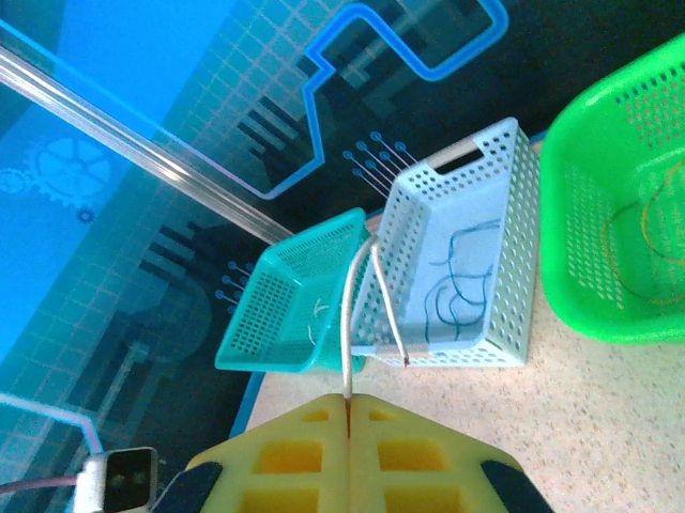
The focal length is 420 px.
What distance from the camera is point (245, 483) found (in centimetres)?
6.0

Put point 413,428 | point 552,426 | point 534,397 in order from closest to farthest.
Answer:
1. point 413,428
2. point 552,426
3. point 534,397

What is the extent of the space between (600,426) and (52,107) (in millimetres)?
963

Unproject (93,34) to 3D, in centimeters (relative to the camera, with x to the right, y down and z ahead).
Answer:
(-39.7, -35.9, 65.8)

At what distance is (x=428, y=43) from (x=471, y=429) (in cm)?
46.0

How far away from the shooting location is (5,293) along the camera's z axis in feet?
2.218

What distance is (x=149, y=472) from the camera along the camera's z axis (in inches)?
12.56

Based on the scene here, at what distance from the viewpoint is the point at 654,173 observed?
0.406 meters

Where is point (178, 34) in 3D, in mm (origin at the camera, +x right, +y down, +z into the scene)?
(-246, -336, 616)

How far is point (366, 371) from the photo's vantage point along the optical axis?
60.1 cm

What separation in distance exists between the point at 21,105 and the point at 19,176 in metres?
0.138

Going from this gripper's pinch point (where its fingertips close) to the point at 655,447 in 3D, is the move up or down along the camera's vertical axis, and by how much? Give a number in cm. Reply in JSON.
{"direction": "down", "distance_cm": 10.3}

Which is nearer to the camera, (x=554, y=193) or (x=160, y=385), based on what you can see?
(x=554, y=193)

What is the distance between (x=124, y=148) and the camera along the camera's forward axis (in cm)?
83.0

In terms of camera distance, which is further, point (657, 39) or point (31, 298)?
point (31, 298)

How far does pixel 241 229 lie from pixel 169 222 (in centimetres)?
16.0

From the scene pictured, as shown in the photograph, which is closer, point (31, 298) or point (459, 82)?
point (459, 82)

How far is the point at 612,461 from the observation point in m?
0.322

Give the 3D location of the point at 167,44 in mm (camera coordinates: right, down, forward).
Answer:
(-271, -332, 636)

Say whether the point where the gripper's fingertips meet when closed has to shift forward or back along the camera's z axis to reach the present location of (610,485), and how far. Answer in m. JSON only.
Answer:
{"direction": "forward", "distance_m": 0.222}

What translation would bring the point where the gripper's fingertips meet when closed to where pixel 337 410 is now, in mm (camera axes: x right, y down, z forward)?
(-3, -5, -11)

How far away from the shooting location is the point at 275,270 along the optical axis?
2.872ft

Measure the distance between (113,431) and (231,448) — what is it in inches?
31.69

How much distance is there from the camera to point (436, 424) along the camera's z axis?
0.247 ft

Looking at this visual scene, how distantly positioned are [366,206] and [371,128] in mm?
206

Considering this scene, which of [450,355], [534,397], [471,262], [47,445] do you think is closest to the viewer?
[534,397]

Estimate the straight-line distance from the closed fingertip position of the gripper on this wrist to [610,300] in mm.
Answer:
339
